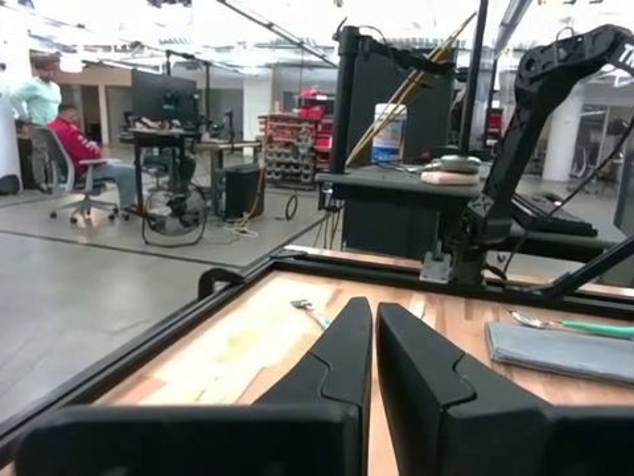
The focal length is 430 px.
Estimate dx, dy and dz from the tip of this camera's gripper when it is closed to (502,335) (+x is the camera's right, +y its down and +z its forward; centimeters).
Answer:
(23.8, 11.2, 46.1)

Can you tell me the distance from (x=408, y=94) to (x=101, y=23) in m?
4.80

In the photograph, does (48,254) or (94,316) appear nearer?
(94,316)

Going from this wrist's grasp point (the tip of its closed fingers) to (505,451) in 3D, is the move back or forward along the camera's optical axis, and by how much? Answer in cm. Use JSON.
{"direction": "back", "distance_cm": 6.7}

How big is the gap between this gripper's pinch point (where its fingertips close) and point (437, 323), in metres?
0.55

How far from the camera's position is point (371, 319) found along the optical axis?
92mm

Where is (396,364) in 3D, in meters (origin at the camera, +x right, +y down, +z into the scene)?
(0.015, 0.024, 0.080)

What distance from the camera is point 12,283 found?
2.59 meters

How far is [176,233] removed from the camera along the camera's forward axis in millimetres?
3602

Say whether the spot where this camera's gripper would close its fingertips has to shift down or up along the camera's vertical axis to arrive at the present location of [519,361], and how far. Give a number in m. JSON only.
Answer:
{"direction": "down", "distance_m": 0.133}

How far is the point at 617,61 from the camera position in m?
0.49

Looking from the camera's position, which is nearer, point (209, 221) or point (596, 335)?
point (596, 335)

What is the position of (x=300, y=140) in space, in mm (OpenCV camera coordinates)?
(-165, -1004, 4450)

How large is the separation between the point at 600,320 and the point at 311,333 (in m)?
0.45

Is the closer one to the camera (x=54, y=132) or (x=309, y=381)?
(x=309, y=381)

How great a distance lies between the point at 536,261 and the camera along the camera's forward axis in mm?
912

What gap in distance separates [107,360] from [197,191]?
3.29 m

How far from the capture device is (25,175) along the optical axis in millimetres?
4542

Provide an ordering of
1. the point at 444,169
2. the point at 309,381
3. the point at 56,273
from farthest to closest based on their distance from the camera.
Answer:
the point at 56,273 → the point at 444,169 → the point at 309,381

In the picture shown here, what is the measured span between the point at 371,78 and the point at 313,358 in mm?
1282

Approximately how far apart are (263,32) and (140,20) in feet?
4.39

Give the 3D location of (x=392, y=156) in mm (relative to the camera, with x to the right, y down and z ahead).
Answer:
(236, -251, 1317)

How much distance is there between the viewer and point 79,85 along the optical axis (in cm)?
492.2

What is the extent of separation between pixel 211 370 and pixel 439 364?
46.4 centimetres

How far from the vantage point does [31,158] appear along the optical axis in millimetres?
4505

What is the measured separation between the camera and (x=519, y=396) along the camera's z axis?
59 mm

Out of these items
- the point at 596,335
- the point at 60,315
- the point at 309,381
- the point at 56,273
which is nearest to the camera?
the point at 309,381
